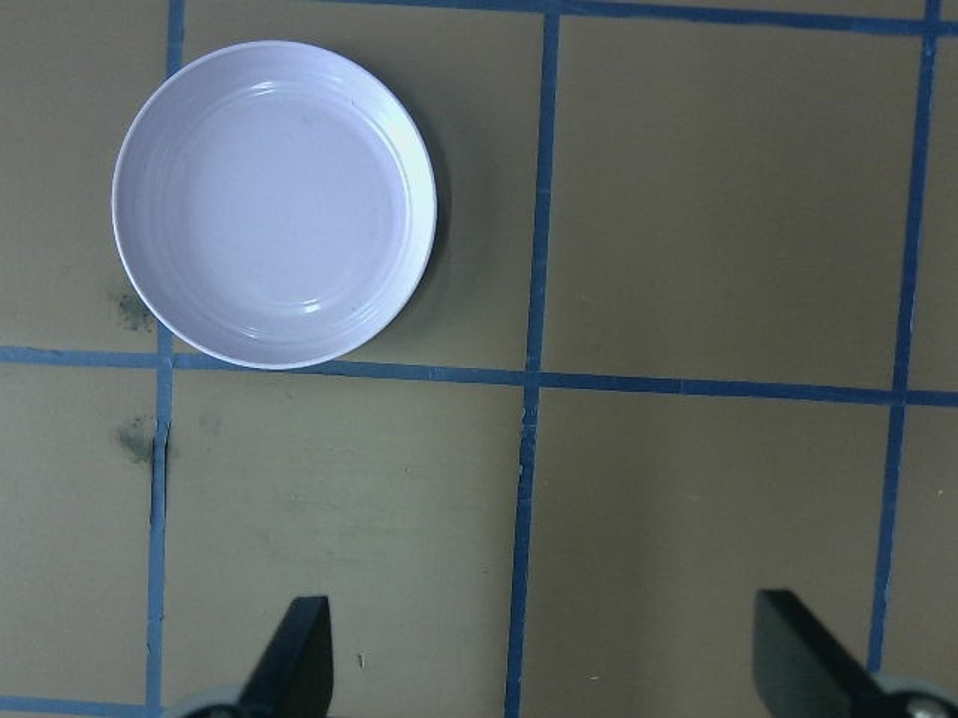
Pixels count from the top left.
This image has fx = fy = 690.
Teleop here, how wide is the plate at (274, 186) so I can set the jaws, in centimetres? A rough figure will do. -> The plate at (274, 186): about 20 cm.
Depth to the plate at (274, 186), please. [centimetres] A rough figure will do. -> It's about 44 cm away.
